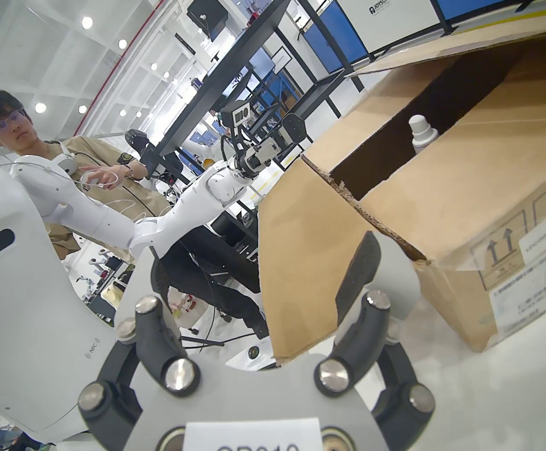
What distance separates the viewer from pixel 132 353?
7.6cm

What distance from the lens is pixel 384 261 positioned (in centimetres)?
8.2

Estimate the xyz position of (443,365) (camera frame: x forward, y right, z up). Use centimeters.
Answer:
(19.7, 18.1, -13.9)

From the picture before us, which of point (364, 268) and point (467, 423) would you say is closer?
point (364, 268)

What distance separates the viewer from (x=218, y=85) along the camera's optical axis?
0.795 m

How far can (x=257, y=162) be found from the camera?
0.435 meters

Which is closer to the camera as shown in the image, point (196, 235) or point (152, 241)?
point (152, 241)

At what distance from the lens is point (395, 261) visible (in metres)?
0.082

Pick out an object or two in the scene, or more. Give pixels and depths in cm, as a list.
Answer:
- bottle (419, 129): 20.8 cm

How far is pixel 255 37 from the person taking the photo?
0.713 m

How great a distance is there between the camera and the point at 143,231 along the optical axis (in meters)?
0.631

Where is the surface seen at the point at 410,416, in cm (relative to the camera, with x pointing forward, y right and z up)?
(6.1, 4.6, -5.9)

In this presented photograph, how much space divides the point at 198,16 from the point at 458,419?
14.352 ft

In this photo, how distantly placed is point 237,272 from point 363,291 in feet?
3.699

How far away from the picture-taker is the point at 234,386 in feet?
0.200

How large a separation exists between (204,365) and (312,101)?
3.178 feet

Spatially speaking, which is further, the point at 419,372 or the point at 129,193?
the point at 129,193

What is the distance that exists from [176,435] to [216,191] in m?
0.546
